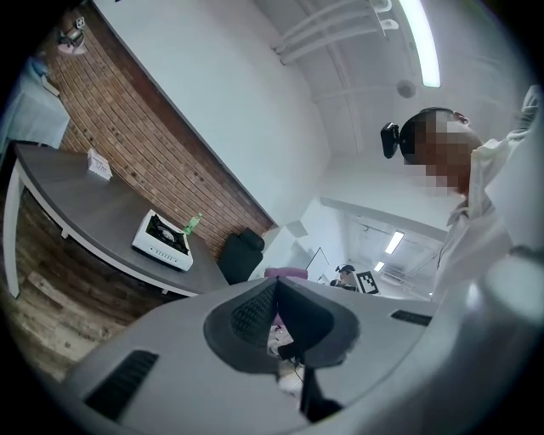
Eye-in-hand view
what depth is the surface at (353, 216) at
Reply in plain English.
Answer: The surface at (353, 216) has a depth from the camera of 3.08 metres.
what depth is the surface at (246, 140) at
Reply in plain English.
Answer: The surface at (246, 140) has a depth from the camera of 1.10 metres.
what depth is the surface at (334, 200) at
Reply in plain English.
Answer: The surface at (334, 200) has a depth from the camera of 1.68 metres.
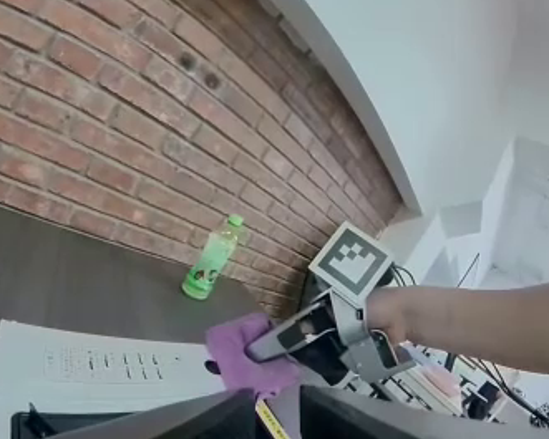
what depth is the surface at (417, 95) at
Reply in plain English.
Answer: The surface at (417, 95) has a depth from the camera of 0.76 metres.
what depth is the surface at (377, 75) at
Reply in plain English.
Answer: The surface at (377, 75) has a depth from the camera of 0.64 metres.
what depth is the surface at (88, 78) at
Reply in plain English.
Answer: The surface at (88, 78) has a depth from the camera of 0.41 metres.
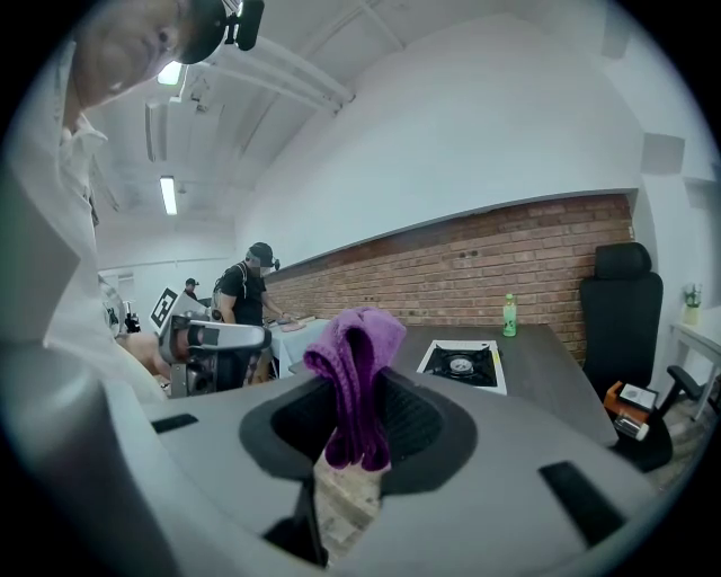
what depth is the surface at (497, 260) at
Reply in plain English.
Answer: The surface at (497, 260) has a depth from the camera of 0.81 metres.
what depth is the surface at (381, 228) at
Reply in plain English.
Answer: The surface at (381, 228) has a depth from the camera of 1.13 metres.
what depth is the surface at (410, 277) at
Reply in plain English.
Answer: The surface at (410, 277) has a depth from the camera of 1.18 metres.
